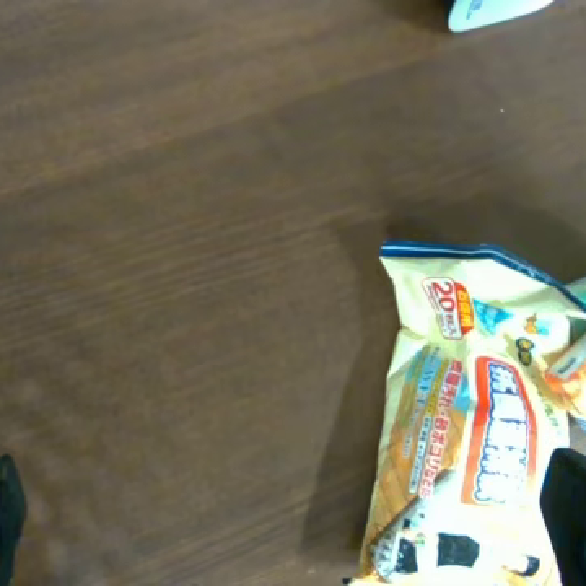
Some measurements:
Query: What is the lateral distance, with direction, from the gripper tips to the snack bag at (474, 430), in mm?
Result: right by 104 mm
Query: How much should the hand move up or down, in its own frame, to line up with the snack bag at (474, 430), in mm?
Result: down by 124 mm
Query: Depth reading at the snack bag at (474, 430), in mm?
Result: 293 mm
